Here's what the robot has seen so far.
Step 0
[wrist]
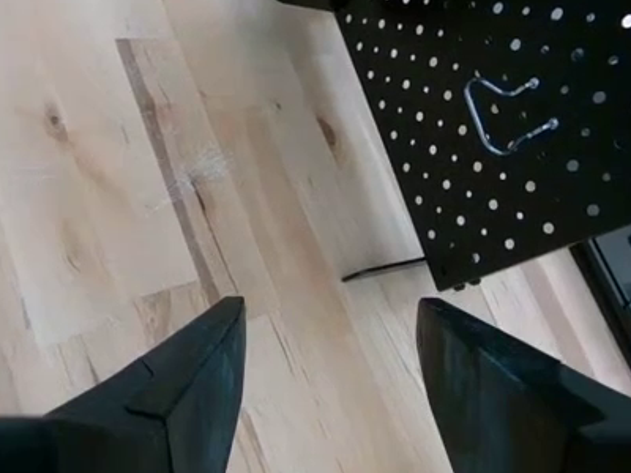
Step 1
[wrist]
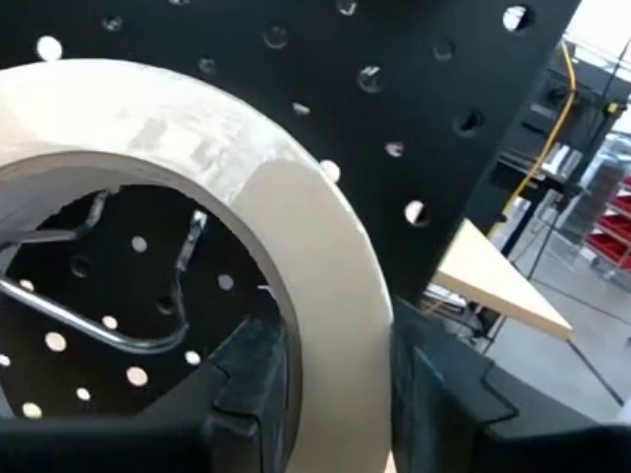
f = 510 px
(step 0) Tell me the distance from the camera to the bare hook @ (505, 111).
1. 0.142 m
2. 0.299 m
2
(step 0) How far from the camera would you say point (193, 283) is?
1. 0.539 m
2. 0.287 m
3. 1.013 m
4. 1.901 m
2
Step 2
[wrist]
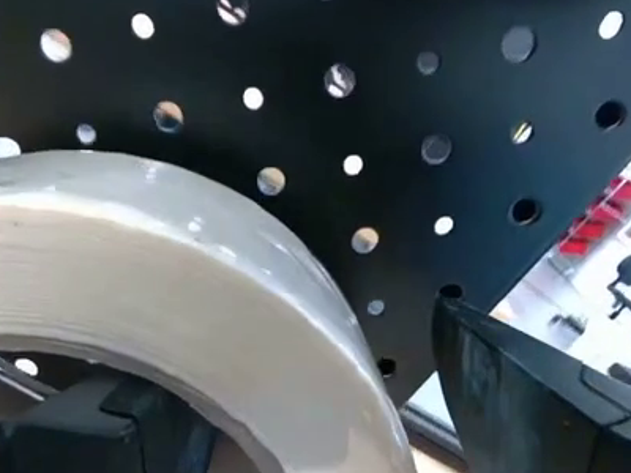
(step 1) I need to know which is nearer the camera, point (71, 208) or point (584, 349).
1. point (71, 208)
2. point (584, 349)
1
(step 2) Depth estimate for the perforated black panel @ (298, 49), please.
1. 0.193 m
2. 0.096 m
2
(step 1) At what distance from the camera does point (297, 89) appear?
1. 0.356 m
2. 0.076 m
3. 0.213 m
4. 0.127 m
4
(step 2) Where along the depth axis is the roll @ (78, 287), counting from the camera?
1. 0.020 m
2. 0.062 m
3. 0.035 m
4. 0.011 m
2
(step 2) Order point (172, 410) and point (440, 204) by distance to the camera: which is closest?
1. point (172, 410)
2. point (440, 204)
1
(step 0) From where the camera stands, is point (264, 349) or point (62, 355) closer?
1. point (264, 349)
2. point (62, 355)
2
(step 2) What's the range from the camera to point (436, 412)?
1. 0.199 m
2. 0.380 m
2
